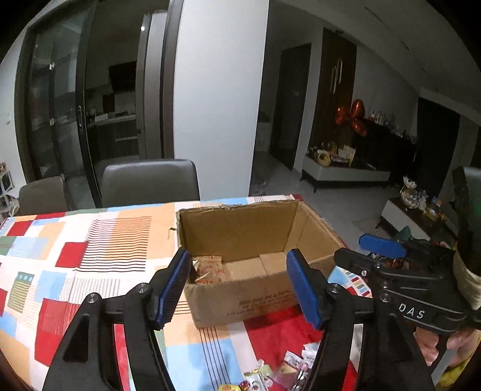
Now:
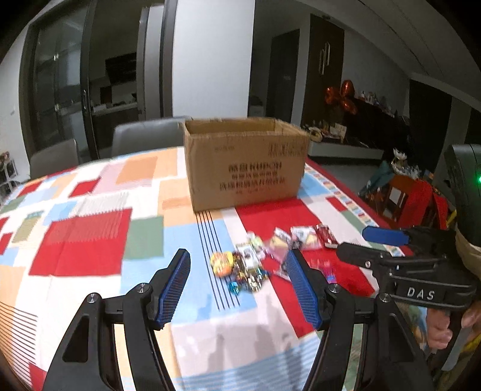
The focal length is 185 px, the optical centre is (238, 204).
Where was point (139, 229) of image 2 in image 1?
hidden
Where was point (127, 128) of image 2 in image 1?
[118, 170]
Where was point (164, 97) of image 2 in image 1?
[165, 119]
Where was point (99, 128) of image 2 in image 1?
[100, 138]
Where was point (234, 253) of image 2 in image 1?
[242, 383]
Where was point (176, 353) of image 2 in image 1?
out of view
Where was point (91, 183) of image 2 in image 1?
[79, 249]
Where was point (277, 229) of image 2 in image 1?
[287, 354]
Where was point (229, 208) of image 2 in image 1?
[236, 321]
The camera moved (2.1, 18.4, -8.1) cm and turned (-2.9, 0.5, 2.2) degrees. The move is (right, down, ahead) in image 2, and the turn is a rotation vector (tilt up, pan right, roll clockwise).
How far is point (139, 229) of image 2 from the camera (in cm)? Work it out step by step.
Same point in image 1: hidden, so can't triangulate
Depth by eye ≈ 30.6 cm
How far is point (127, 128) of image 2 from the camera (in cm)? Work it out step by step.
Same point in image 1: (118, 170)
Lens distortion: too large to triangulate
Depth by eye ≈ 62.9 cm
